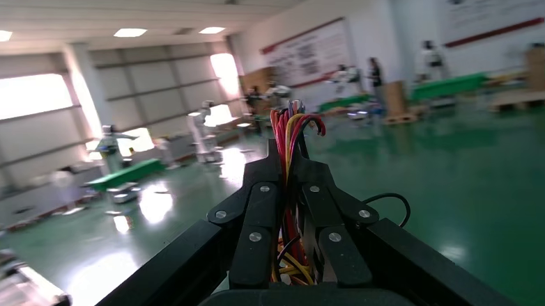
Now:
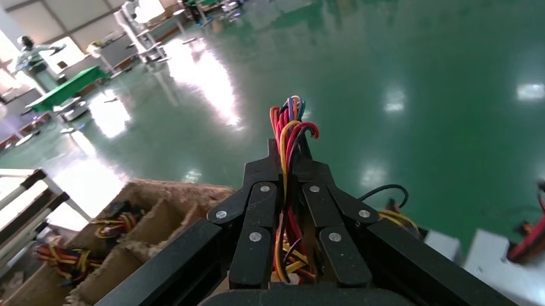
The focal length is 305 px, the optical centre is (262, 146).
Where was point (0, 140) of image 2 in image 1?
[53, 207]
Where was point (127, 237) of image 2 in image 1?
out of view
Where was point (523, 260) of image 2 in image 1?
out of view
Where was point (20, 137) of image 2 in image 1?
[71, 207]
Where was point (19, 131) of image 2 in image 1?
[73, 201]
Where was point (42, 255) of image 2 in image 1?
out of view
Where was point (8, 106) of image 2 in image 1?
[72, 177]
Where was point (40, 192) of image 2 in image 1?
out of view
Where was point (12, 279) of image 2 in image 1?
out of view
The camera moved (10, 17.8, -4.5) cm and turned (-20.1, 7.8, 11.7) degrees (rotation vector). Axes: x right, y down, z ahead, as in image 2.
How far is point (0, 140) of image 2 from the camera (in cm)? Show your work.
Same point in image 1: (53, 207)
Lens distortion: small
Without the rotation = (53, 207) rotated by (20.1, -7.8, -11.7) degrees = (2, 149)
Parallax in y = 149 - 140 = 9 px, too small to triangulate
Depth by eye ≈ 558.2 cm
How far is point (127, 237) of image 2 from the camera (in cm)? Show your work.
Same point in image 1: out of view, so can't triangulate
Depth by eye ≈ 45.9 cm
